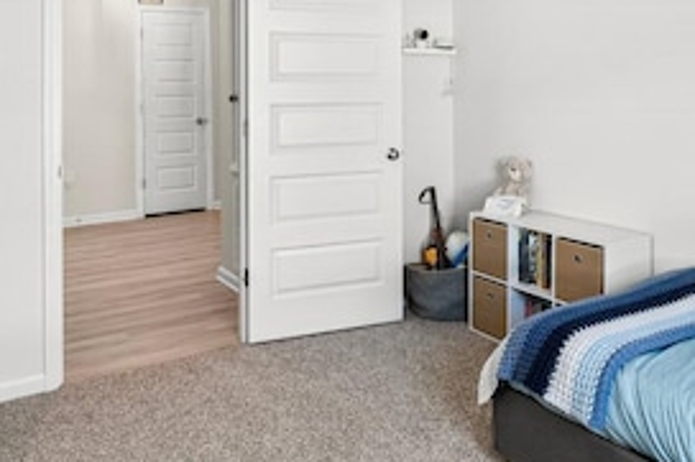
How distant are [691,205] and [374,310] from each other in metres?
1.95

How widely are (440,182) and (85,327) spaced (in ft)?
7.38

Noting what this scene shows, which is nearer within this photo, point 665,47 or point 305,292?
point 665,47

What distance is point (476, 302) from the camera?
4017mm

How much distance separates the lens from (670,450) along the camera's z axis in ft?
6.39

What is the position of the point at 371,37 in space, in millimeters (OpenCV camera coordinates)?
(153, -1143, 4027)

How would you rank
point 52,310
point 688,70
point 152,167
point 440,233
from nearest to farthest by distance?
point 688,70, point 52,310, point 440,233, point 152,167

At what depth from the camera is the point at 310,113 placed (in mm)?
3974

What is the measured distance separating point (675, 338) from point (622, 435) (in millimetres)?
370

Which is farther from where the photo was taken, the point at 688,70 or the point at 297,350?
the point at 297,350

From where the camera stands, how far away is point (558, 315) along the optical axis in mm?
2491

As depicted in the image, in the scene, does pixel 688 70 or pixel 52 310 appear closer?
pixel 688 70

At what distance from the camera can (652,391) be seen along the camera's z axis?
2.01m

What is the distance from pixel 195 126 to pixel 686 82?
20.1 ft

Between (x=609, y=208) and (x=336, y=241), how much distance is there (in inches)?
60.7

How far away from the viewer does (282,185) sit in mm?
3984

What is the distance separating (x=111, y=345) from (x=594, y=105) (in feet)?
9.40

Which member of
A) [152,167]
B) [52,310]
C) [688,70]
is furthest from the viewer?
[152,167]

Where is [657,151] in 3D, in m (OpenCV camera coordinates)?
(1.47, -0.37, 3.13)

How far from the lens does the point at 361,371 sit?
360 cm

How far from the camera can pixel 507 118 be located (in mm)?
4074

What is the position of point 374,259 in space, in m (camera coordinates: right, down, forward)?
(0.18, 0.14, 4.25)

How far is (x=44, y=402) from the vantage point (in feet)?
11.5
